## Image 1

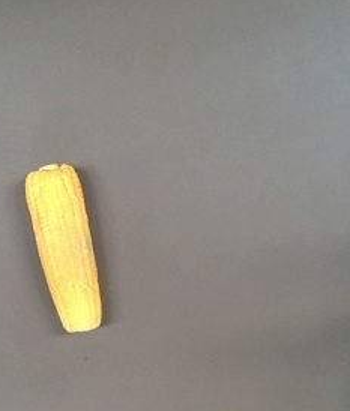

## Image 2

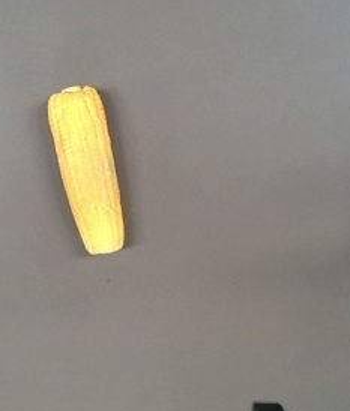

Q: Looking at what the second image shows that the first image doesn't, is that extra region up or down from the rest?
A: Down
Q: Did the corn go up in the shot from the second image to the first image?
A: No
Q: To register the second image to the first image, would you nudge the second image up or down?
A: Down
